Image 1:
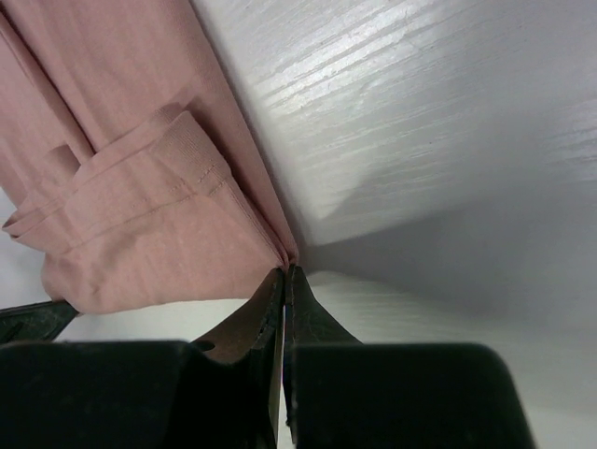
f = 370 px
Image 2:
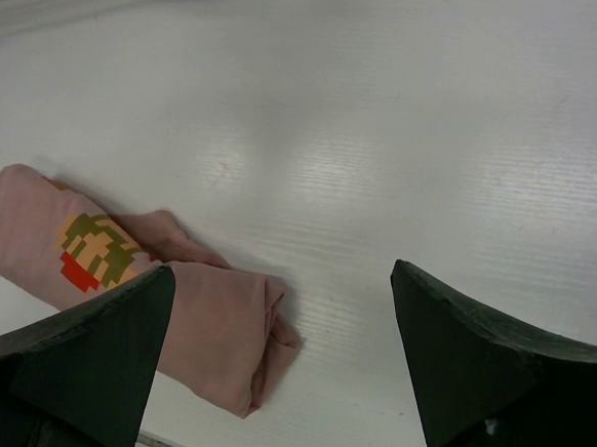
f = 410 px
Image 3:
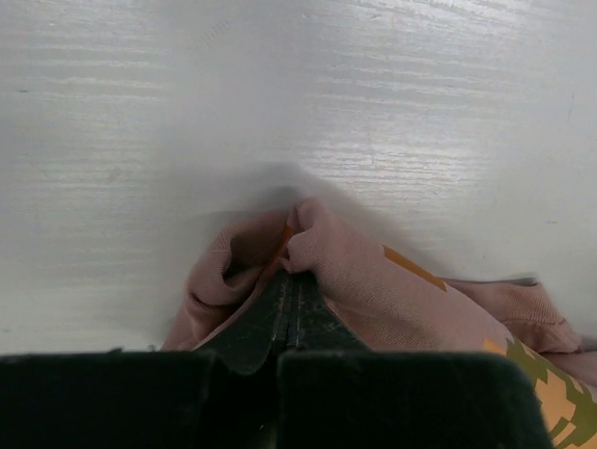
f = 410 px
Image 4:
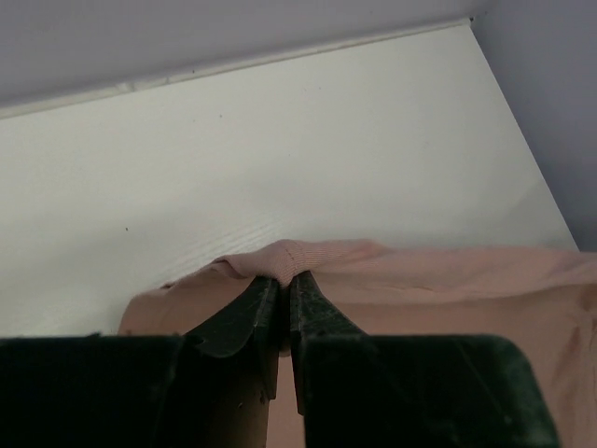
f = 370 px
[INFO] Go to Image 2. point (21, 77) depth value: 36.8 cm
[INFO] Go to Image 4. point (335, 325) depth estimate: 8.3 cm
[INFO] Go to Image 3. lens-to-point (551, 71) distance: 14.6 cm
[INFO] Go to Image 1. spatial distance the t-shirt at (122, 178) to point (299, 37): 11.4 cm
